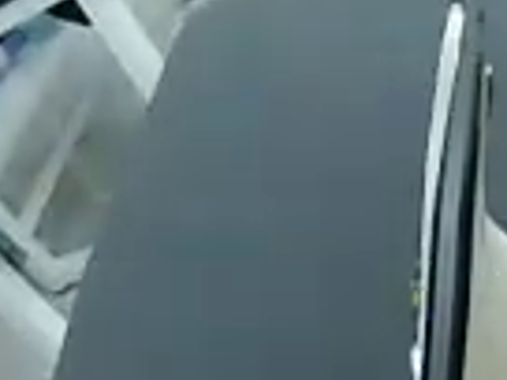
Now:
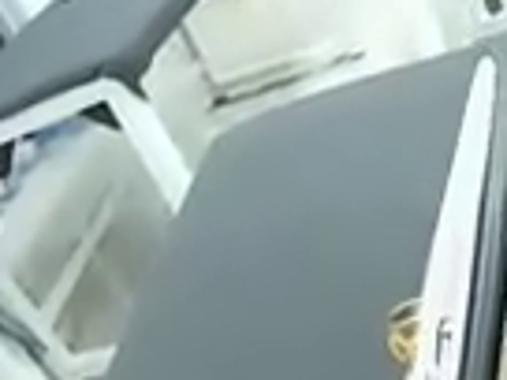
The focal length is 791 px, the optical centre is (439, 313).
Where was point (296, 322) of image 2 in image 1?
[280, 210]
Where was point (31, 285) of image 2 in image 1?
[8, 192]
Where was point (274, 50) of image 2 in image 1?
out of view
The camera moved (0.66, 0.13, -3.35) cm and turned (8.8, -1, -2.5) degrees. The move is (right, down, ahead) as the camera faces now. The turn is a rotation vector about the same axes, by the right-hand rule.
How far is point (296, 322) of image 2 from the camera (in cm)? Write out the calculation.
In image 1: (280, 210)
Lens distortion: small
With the camera's turn undone = (280, 210) rotated by (-8.8, 1, 2.5) degrees = (298, 326)
Shift in y = 326 - 322 = 4 px, too small to triangulate
Depth ≈ 53.0 cm
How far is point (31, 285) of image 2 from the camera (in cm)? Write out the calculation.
In image 1: (8, 192)
Lens distortion: too large to triangulate
Depth ≈ 247.0 cm
